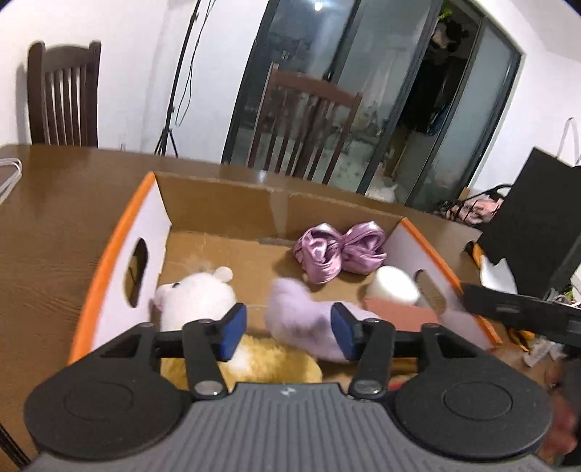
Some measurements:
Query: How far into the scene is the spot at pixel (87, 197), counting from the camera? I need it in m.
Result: 0.289m
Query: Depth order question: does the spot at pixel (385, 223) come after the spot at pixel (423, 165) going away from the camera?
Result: nope
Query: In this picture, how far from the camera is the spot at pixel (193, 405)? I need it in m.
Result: 0.051m
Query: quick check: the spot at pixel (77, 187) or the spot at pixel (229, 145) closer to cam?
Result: the spot at pixel (77, 187)
